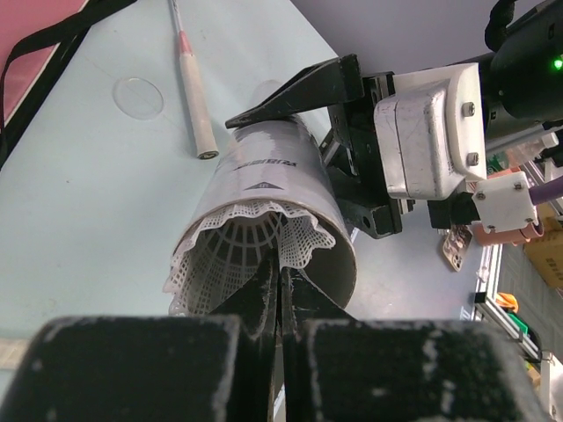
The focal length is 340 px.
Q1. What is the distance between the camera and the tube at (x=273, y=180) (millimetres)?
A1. I'd say 136 mm.

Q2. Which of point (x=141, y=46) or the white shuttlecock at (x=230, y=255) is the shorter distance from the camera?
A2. The white shuttlecock at (x=230, y=255) is in front.

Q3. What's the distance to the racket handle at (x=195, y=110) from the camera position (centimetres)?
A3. Roughly 49.5 cm.

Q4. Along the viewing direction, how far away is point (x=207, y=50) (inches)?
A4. Point (x=207, y=50) sits about 21.9 in away.

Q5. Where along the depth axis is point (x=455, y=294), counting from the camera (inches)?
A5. The depth is 30.3 in.

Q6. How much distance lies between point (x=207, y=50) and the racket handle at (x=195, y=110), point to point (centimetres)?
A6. About 13.2 cm, straight-line.

